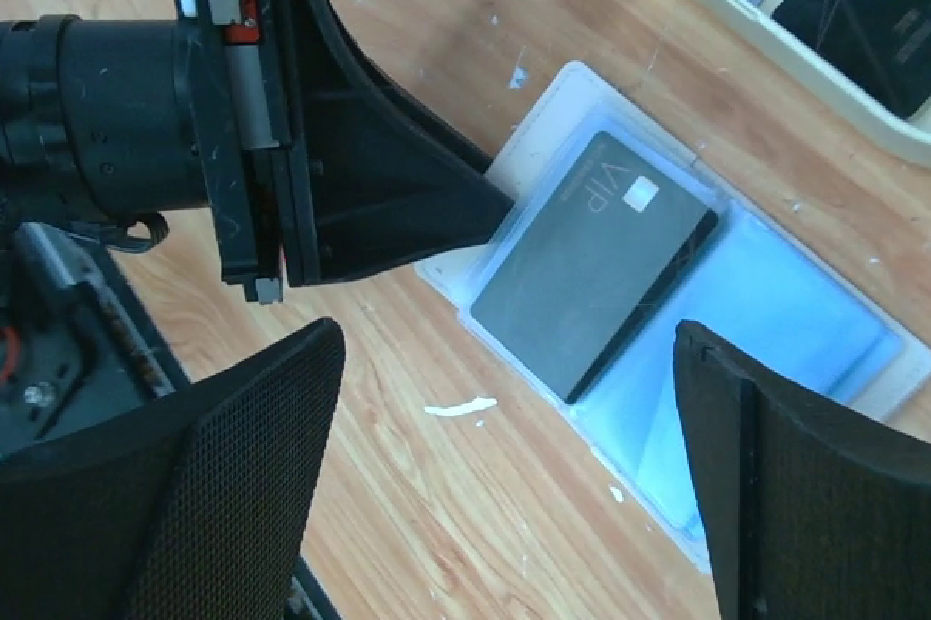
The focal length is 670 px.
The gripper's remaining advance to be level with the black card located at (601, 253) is 3 in.
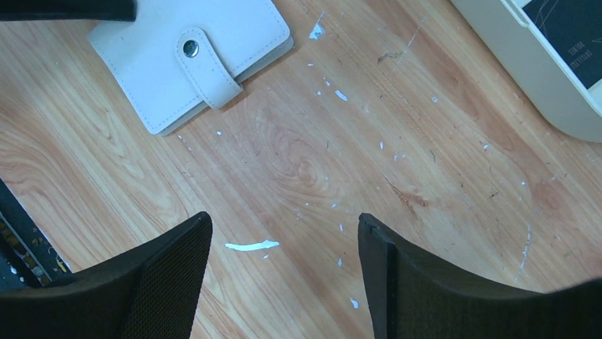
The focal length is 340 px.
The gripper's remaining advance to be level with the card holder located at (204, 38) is 4 in.
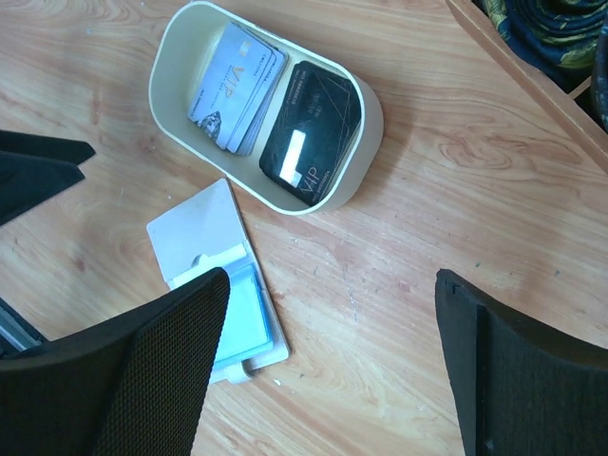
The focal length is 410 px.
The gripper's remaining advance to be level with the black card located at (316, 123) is 6 in.
